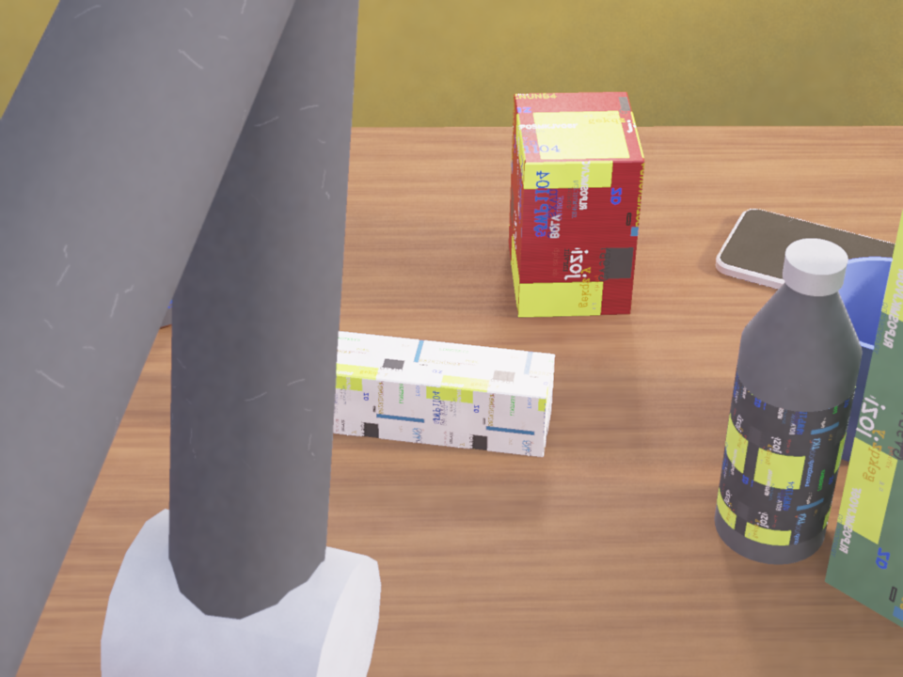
Prompt: If I drew a straight line from the bottle at (789, 412) to the box at (443, 394), how long would it be? Use a full sentence.
Response: The estimated distance from the box at (443, 394) to the bottle at (789, 412) is 8.2in.

Prompt: If I drew a straight line from pixel (523, 138) to pixel (329, 247), how long would it be? Use a full sentence.
Response: The estimated distance from pixel (329, 247) to pixel (523, 138) is 18.5in.

Prompt: If I drew a straight line from pixel (805, 360) to pixel (380, 186), how long would it be? Use a full sentence.
Response: The estimated distance from pixel (380, 186) to pixel (805, 360) is 17.6in.

Prompt: If I drew a straight line from pixel (330, 338) to pixel (545, 196), how long would it be? Use a full sentence.
Response: The estimated distance from pixel (545, 196) to pixel (330, 338) is 17.6in.

Prompt: Give me the range from the camera to the bottle at (789, 412). Use a full sentence.
Response: The bottle at (789, 412) sits 34.0in from the camera.

Prompt: Which has the larger distance to the camera, pixel (329, 247) or pixel (380, 186)? Use a full sentence.
Response: Of pixel (329, 247) and pixel (380, 186), the one farther from the camera is pixel (380, 186).

Prompt: Please determine whether pixel (523, 138) is closer to the camera than pixel (330, 338).
Response: no

Prompt: between pixel (545, 196) and pixel (878, 418) which is further from camera
Use a full sentence.
Response: Comparing pixel (878, 418) and pixel (545, 196), the more distant object is pixel (545, 196).

